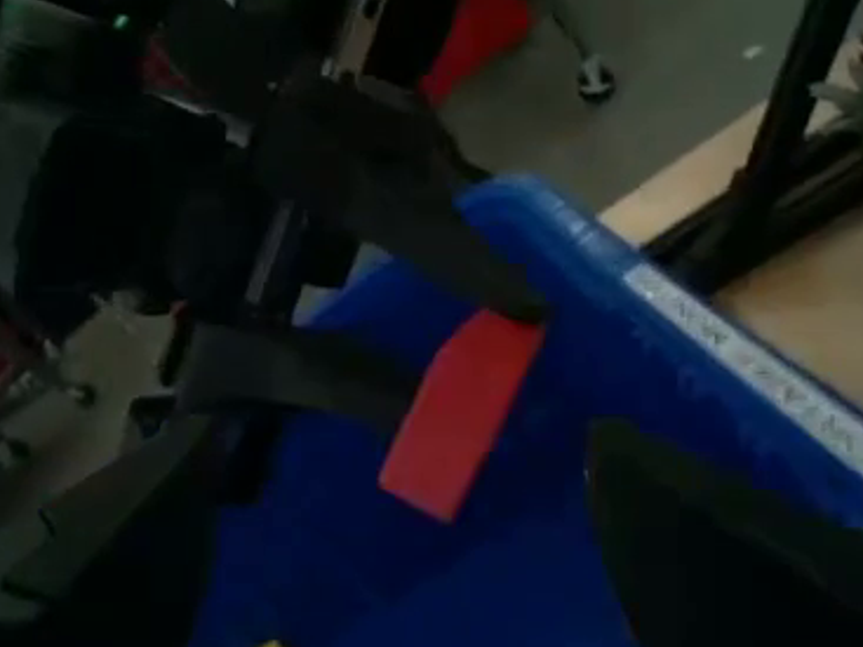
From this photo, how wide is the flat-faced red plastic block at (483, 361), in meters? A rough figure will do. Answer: 0.02
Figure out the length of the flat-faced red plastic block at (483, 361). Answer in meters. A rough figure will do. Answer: 0.05
